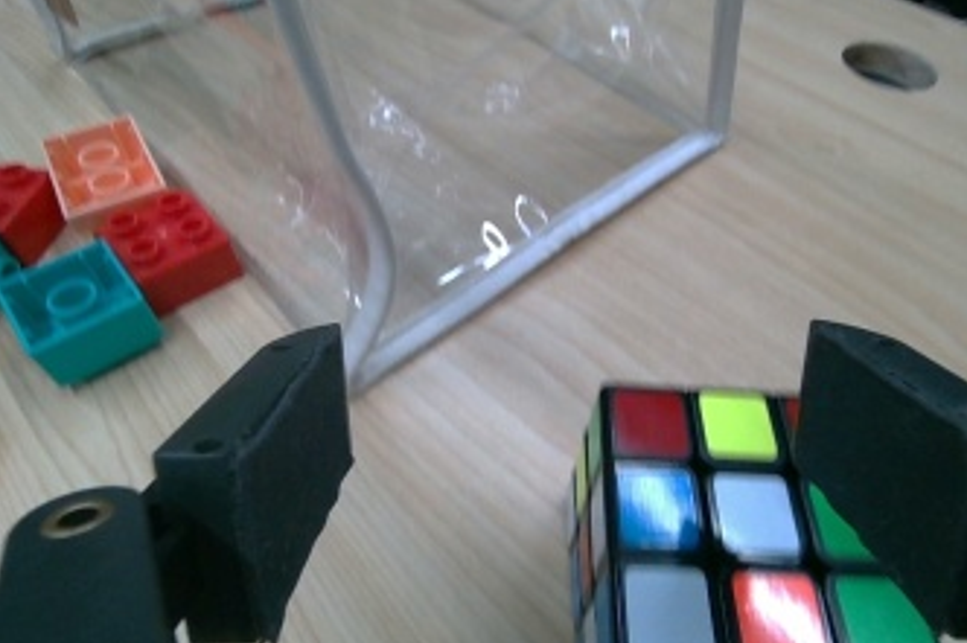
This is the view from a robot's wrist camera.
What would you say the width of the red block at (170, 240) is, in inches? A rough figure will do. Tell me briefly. About 1 inch.
